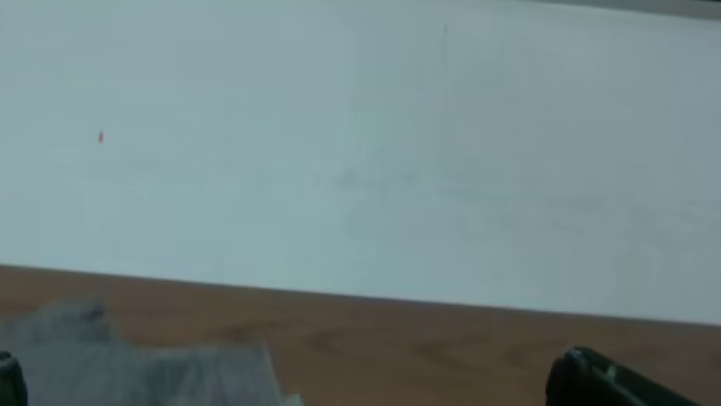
### Pixel [405, 176] and pixel [64, 362]: which one is nearer to the camera? Answer in JSON.
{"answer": "pixel [64, 362]"}

### Guess how far pixel [214, 338] is from the lens. (Unit: inches) Answer in JSON.
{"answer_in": 21.9}

### Estimate the distance from the camera to pixel [116, 191]. (Unit: inches) Answer in JSON.
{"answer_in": 24.2}

### Is pixel [305, 124] nearer than 32 inches to the camera or not? Answer in JSON.
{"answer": true}

### Distance from pixel [136, 166] to pixel [214, 338] in inches? Answer in JSON.
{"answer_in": 8.4}

### Say the depth of pixel [136, 166]. (Unit: inches) Answer in JSON.
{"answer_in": 23.9}

### How far is pixel [64, 362] located from pixel [305, 124] in inches? Answer in JSON.
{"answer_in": 14.0}

### From this vantage point, how far off is pixel [424, 33] in inches? Answer in JSON.
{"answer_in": 23.7}

